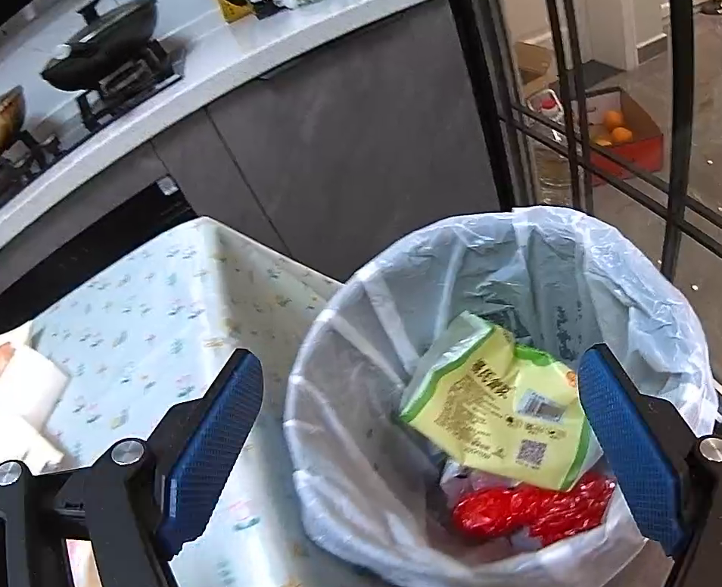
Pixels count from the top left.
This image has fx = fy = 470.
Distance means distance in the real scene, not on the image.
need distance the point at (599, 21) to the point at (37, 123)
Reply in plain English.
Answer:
1444 millimetres or so.
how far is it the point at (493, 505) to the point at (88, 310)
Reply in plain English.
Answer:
Around 461 millimetres.
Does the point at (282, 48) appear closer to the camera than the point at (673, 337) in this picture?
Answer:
No
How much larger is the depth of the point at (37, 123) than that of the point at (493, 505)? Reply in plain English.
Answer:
724 millimetres behind.
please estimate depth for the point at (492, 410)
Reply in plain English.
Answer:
Estimated at 348 millimetres.
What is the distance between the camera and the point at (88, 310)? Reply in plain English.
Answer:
About 472 millimetres from the camera.
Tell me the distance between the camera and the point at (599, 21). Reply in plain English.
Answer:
Looks like 542 millimetres.
